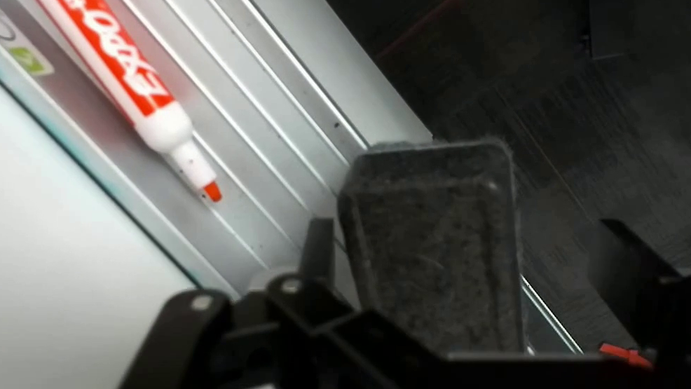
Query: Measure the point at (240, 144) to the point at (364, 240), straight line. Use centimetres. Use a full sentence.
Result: From the point at (240, 144) to the point at (364, 240) it is 6.4cm.
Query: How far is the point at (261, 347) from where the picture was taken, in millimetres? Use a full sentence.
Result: Seen from the camera, the point at (261, 347) lies at a depth of 115mm.
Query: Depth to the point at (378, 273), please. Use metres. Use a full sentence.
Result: From the viewpoint of this photo, the point at (378, 273) is 0.162m away.
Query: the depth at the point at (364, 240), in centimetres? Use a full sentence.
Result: From the viewpoint of this photo, the point at (364, 240) is 15.7cm away.
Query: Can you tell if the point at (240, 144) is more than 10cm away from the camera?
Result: yes
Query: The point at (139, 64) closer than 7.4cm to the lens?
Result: no
